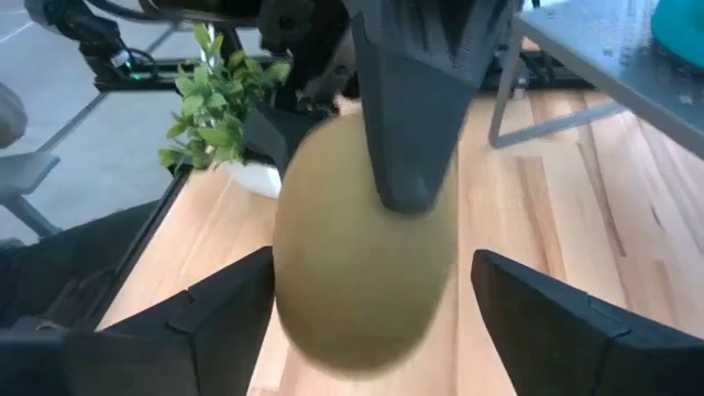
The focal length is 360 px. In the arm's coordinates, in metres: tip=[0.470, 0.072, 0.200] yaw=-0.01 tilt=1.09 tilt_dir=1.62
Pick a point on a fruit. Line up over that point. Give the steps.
Fruit: at (363, 252)
Spot straight below the gripper: (383, 261)
Offset right in the image ≈ -0.005 m
Offset up in the image ≈ -0.013 m (as if seen from straight overhead; perspective puts the point's pixel above the landing spot)
Image right, in the arm's axes = (cos(yaw), sin(yaw)) = (cos(-0.01), sin(-0.01)) = (1.000, -0.010)
Image up, in the arm's axes = (-sin(yaw), cos(yaw)) = (0.010, 1.000)
Move = offset right × image right + offset up × image up = -0.005 × (1.000, -0.010) + (-0.013) × (0.010, 1.000) = (-0.005, -0.013) m
Target = tip + move = (0.470, 0.072) + (-0.005, -0.013) = (0.465, 0.059) m
Length of the move = √((-0.005)² + (-0.013)²) = 0.014 m
Lined up before the move (within 0.02 m)? 0.014 < 0.02, so yes
